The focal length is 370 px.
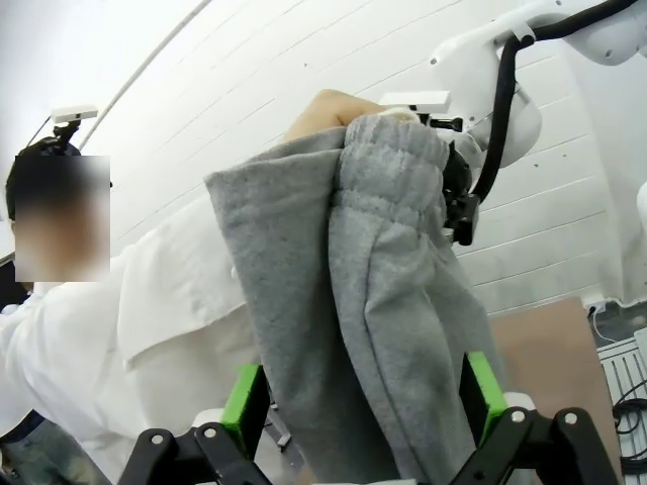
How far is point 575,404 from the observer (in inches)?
18.70

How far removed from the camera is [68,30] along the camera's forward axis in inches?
84.32

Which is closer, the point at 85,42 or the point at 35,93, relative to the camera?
the point at 85,42

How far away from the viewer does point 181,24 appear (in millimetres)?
1805

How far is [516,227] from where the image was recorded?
162.4 cm

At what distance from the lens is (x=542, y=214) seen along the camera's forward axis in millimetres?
1538

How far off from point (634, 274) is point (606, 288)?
7.22 inches

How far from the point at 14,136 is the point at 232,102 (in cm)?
339.9

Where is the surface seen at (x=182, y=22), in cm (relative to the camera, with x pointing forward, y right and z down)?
(179.7, -83.5, -134.8)

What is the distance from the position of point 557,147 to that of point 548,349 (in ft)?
3.85

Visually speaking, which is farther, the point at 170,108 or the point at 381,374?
the point at 170,108

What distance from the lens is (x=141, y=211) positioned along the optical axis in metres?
2.61

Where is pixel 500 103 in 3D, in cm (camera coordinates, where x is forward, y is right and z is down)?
(34.9, 19.8, -15.8)

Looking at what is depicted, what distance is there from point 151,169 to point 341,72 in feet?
5.03

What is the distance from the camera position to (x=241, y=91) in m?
1.88

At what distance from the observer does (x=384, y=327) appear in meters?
0.11

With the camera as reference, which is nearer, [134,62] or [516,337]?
[516,337]
